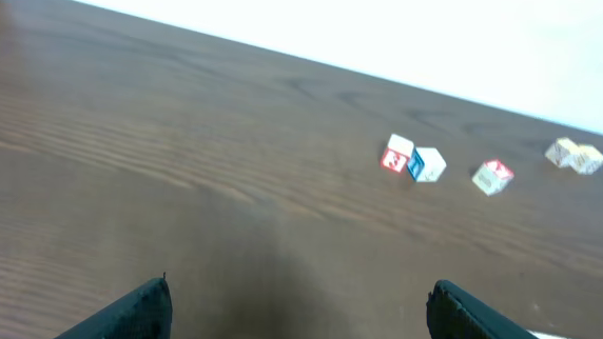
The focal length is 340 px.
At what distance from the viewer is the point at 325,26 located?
557mm

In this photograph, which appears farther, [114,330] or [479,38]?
[479,38]

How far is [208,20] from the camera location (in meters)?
0.570

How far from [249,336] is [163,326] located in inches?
7.16

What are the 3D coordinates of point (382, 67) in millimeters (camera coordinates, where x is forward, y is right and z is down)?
(594, 139, -176)

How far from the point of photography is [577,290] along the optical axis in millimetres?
352

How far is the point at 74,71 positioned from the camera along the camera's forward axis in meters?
0.443

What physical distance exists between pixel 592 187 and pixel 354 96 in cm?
37.5

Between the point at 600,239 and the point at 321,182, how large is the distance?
356mm

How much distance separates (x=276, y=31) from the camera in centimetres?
57.0

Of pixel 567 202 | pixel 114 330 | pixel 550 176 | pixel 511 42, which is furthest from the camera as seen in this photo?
pixel 511 42

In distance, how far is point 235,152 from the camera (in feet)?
1.298

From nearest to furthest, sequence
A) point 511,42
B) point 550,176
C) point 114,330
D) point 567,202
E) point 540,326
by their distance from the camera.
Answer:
point 114,330 < point 540,326 < point 567,202 < point 550,176 < point 511,42

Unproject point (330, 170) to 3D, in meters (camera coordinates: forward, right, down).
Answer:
(0.406, 0.034, 0.001)

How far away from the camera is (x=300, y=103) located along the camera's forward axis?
0.495 m

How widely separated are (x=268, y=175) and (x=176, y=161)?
0.099 meters

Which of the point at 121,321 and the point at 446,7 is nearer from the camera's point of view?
the point at 121,321

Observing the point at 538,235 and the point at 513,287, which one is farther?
the point at 538,235

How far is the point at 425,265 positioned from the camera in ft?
1.094

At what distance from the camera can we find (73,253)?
0.886 ft

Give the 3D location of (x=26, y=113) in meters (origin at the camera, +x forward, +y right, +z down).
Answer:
(0.371, -0.300, -0.062)

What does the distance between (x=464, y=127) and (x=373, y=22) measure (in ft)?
0.724

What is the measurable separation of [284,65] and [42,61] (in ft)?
1.097
